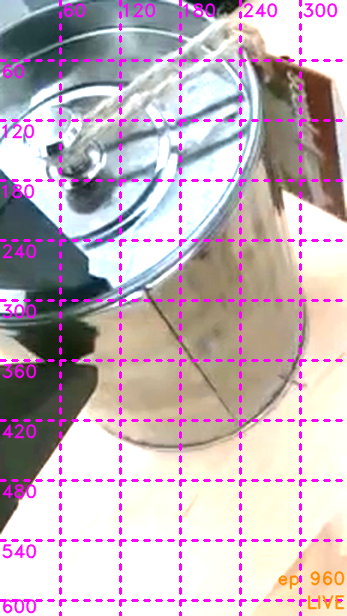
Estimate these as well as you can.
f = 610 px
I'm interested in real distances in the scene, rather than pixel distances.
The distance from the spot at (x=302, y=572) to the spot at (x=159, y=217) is 10.1 cm.
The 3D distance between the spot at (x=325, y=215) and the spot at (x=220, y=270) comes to 10.1 cm.
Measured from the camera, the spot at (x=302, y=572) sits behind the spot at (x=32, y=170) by 4.1 cm.
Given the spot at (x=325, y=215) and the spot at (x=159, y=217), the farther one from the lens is the spot at (x=325, y=215).
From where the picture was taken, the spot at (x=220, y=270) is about 10.3 cm away.
